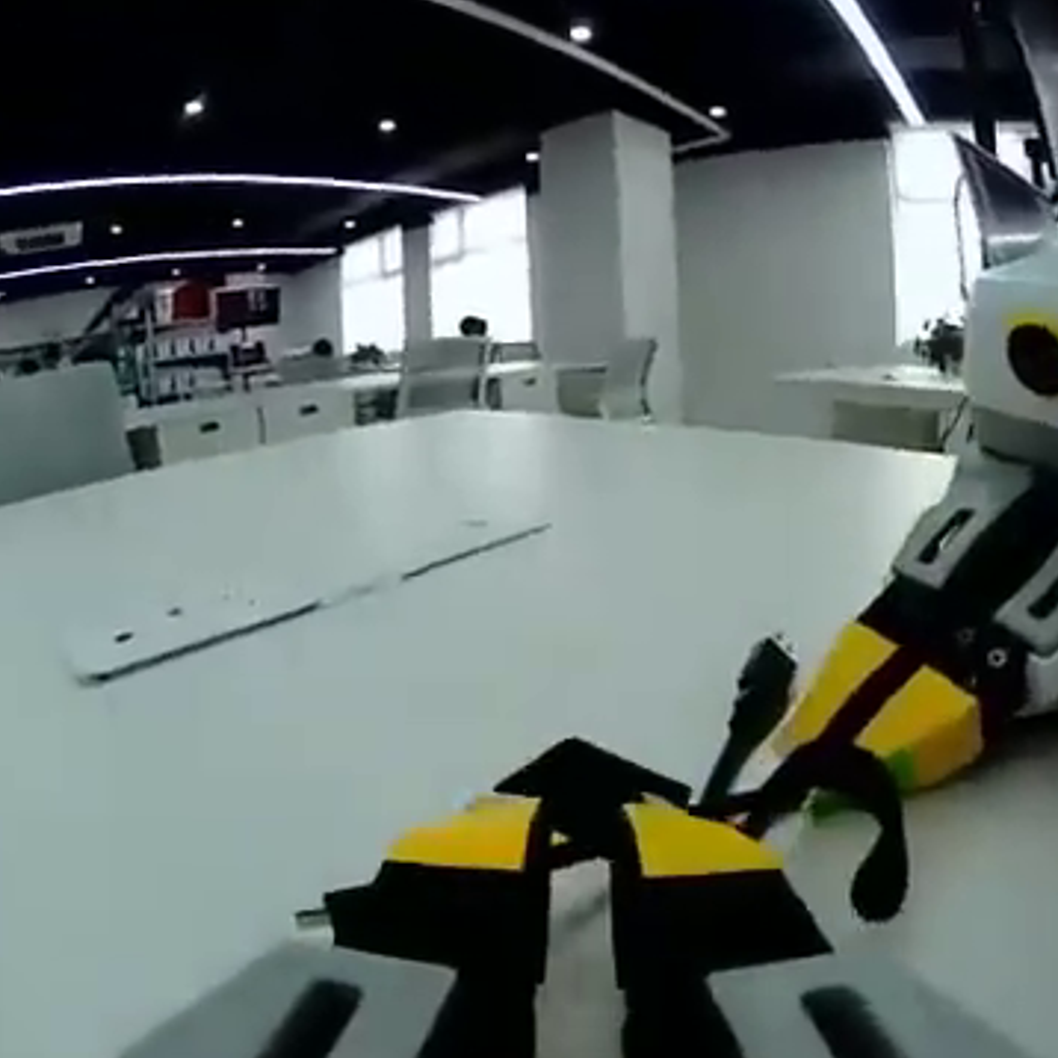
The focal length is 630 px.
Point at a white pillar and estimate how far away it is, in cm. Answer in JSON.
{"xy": [604, 205], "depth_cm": 406.9}
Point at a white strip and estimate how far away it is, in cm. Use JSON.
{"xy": [849, 10], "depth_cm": 198.3}
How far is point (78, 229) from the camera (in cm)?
412.6
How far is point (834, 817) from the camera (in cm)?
14.3
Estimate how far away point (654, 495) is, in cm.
48.0
